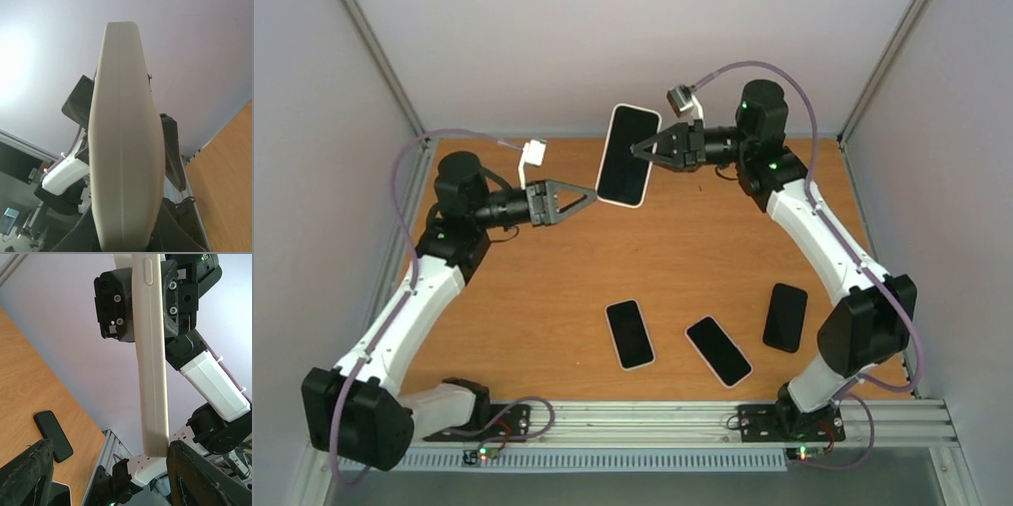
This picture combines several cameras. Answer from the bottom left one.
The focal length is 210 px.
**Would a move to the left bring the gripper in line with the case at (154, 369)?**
no

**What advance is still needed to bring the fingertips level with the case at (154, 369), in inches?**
0.6 in

